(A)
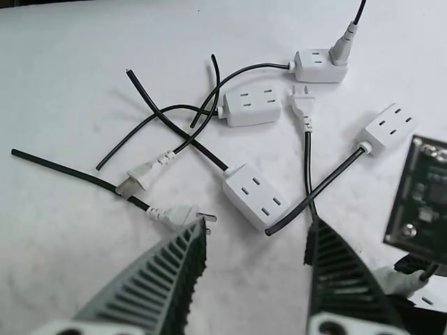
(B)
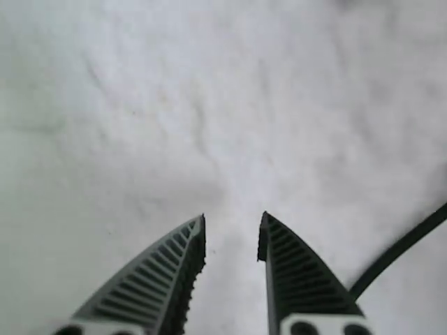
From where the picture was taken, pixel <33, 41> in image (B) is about 5.2 inches away.
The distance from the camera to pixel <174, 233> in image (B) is 4.5 inches.
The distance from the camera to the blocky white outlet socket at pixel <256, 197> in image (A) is 8.4 inches.
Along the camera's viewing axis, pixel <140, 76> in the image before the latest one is 10.9 inches out.
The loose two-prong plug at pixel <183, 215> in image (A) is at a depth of 8.4 inches.
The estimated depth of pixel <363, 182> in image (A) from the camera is 9.1 inches.
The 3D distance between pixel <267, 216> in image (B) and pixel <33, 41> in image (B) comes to 4.7 inches.
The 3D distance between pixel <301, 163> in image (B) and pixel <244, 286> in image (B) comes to 2.5 inches.
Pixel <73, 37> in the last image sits 5.1 inches from the camera.
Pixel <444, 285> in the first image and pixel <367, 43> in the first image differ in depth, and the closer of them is pixel <444, 285> in the first image.
